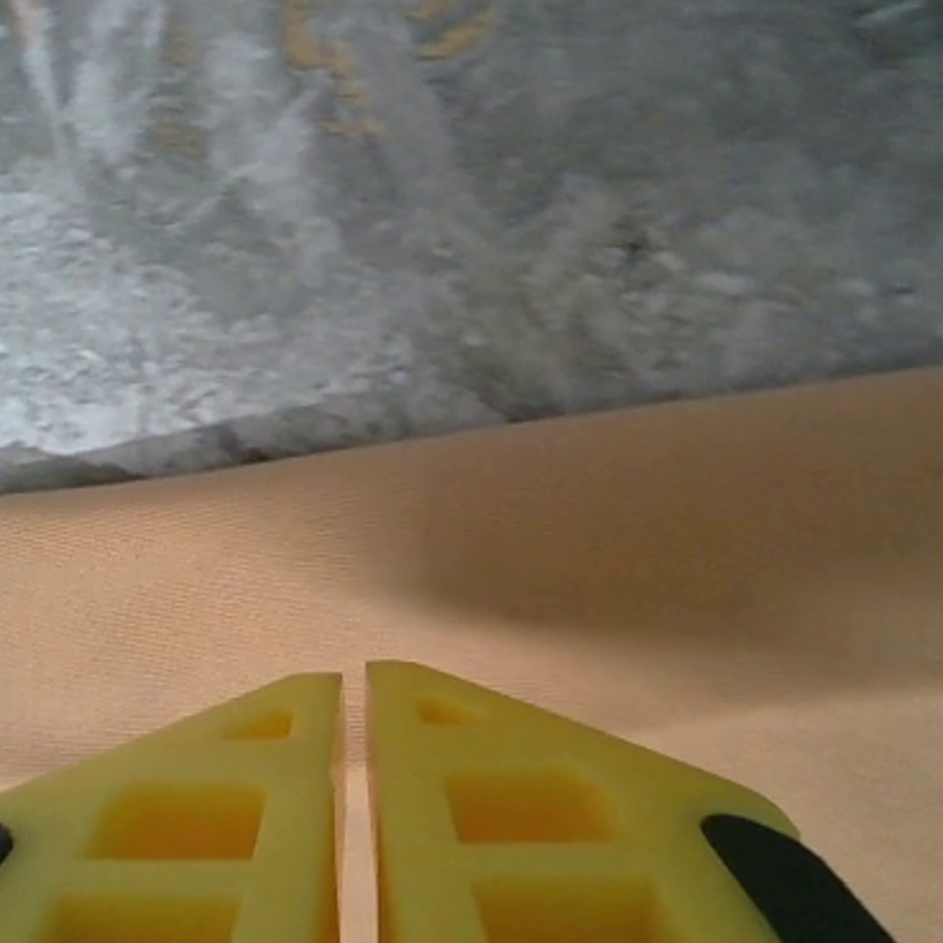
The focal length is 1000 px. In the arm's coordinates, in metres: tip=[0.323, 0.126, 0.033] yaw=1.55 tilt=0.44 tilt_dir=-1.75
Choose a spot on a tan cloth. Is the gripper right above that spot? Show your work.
Tan cloth: pixel (865, 596)
Spot straight below the gripper: (430, 593)
Error right in the picture: about 0.042 m
Error up in the picture: about 0.011 m
Picture right, in the arm's axes = (cos(yaw), sin(yaw)) = (cos(1.55), sin(1.55)) = (0.021, 1.000)
Picture up, in the arm's axes = (-sin(yaw), cos(yaw)) = (-1.000, 0.021)
Move = error right * picture right + error up * picture up = 0.042 * (0.021, 1.000) + 0.011 * (-1.000, 0.021) = (-0.010, 0.042) m
Target = tip + move = (0.323, 0.126) + (-0.010, 0.042) = (0.313, 0.168) m
Distance to move = sqrt((-0.010)^2 + 0.042^2) = 0.043 m
Lined up (within 0.02 m)? 0.043 >= 0.02, so no
